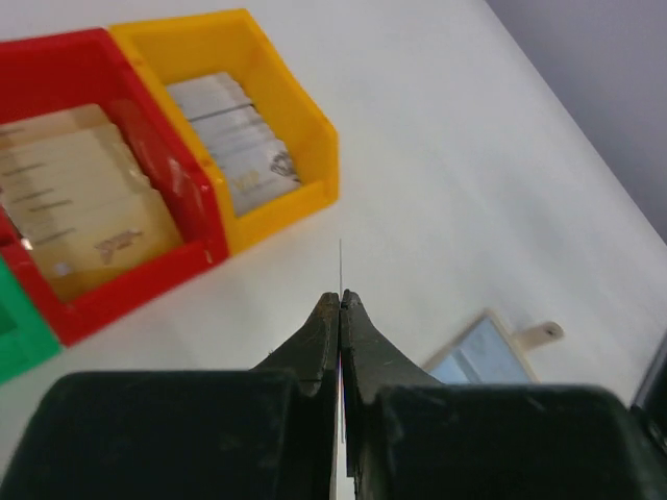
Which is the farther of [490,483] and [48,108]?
[48,108]

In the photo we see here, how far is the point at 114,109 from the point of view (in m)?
0.31

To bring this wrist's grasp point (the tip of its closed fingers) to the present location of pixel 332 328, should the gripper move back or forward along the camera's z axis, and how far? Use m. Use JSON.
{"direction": "back", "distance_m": 0.043}

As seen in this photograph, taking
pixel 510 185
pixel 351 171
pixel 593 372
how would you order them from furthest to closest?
pixel 510 185 → pixel 593 372 → pixel 351 171

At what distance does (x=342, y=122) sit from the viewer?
45.8 cm

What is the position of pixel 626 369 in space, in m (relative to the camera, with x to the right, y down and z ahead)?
(0.367, 0.151, 0.513)

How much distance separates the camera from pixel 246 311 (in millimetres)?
333

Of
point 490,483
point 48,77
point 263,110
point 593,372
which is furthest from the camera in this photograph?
point 593,372

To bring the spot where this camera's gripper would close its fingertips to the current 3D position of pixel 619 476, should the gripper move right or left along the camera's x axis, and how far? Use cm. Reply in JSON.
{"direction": "right", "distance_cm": 1.9}

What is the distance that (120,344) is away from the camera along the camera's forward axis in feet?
0.94

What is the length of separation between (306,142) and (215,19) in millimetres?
124

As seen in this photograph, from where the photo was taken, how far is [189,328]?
0.31 m

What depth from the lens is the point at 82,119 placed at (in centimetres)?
31.5

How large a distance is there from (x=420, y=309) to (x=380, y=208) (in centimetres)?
11.4

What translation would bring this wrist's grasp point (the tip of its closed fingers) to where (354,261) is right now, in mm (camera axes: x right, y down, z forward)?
(14, -8, 246)

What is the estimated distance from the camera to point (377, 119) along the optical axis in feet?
1.59

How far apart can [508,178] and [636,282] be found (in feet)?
0.84

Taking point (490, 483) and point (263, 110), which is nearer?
point (490, 483)

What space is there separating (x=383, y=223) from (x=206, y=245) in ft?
0.64

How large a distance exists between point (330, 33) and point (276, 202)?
29.3 cm

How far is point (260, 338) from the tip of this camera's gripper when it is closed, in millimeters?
198

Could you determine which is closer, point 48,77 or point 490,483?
point 490,483

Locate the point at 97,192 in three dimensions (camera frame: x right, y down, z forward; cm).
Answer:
(-17.6, -4.3, 29.5)

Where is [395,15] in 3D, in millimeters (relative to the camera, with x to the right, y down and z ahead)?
(82, -341, 583)

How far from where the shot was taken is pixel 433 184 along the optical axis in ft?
1.58

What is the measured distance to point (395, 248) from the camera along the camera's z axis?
1.389 feet

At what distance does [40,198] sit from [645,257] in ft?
2.54
